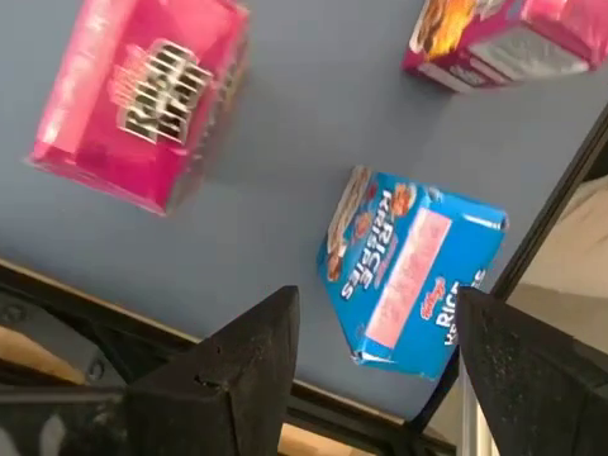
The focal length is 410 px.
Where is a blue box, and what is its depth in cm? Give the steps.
Position in the image: (412, 241)
Edge pixels: (363, 364), (434, 187)
Span in pixels = sqrt((434 - 363)**2 + (364 - 187)**2) = 191 px
Actual span ~ 7.5 cm
Distance from the camera = focal length * actual span / span in pixels = 410 * 7.5 / 191 = 16.1 cm
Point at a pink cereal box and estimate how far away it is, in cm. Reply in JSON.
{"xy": [485, 43], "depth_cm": 17.8}
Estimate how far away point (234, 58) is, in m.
0.14
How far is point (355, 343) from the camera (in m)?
0.17
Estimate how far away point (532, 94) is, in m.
0.29
